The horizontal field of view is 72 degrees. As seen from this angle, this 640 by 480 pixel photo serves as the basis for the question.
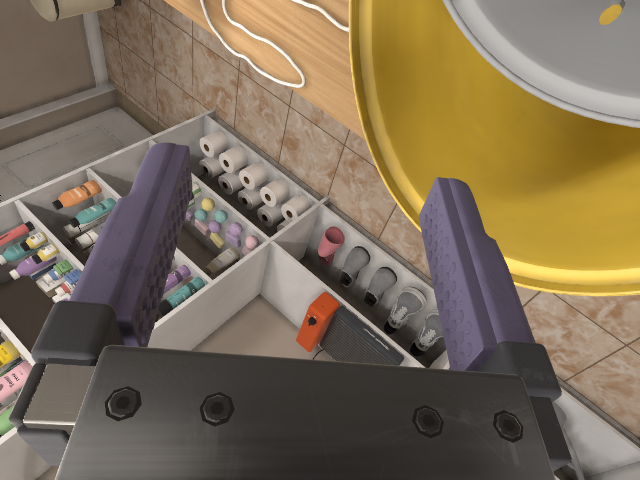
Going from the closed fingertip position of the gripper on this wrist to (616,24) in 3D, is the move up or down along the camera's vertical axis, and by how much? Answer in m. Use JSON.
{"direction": "up", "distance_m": 0.089}

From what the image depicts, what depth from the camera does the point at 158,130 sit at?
284.3 centimetres

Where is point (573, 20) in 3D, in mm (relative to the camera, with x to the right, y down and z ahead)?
(125, -109, 219)

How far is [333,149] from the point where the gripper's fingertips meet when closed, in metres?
1.860

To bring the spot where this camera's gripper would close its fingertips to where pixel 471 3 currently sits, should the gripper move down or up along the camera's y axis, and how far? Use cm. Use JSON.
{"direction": "up", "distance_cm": 9.5}

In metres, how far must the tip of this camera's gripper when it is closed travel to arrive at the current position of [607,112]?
0.151

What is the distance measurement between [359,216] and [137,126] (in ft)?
5.736

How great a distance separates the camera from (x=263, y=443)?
6.1 cm

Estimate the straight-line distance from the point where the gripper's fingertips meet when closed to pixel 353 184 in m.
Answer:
1.874

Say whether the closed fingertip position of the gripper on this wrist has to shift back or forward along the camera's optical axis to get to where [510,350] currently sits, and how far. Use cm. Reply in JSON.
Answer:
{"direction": "back", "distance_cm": 4.1}

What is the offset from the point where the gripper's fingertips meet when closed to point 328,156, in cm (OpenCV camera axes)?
(4.0, -35.9, 186.1)

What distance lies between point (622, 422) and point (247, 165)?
6.517 feet

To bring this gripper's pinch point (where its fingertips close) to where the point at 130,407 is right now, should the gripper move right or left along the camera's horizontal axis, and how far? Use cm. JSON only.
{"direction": "left", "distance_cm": 2.4}

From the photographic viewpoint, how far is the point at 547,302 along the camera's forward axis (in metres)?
1.660

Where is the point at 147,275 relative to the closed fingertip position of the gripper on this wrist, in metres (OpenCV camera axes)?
(-0.033, 0.024, -0.039)

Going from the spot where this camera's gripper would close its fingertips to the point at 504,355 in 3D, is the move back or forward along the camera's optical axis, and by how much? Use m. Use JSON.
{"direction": "back", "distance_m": 0.041}

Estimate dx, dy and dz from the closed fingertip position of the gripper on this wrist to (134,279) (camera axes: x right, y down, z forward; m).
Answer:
(-0.035, 0.024, -0.041)

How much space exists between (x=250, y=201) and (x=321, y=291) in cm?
69.4

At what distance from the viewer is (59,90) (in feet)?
8.874

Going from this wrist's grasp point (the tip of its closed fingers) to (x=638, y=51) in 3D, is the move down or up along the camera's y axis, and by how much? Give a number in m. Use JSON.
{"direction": "up", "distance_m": 0.071}
